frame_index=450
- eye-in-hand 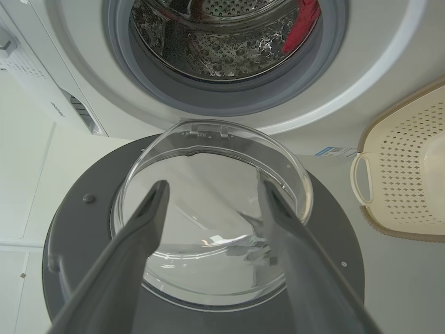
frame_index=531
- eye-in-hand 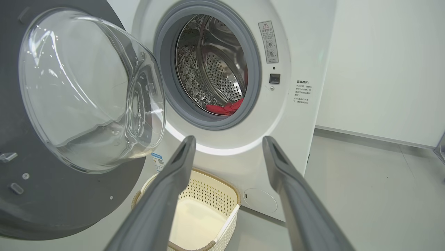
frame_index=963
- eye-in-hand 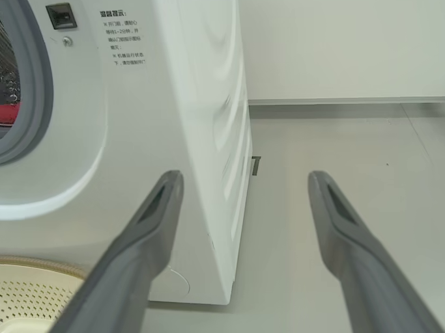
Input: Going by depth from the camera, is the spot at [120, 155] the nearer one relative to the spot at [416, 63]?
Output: yes
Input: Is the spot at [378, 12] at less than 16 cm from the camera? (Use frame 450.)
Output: no
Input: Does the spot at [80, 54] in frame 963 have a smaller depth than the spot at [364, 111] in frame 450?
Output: yes
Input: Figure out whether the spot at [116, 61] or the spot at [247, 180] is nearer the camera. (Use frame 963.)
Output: the spot at [116, 61]
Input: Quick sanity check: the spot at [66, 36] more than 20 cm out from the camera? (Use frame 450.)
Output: yes
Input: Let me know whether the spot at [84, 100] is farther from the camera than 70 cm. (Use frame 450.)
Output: no
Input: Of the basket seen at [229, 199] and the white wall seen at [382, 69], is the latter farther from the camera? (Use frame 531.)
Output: yes
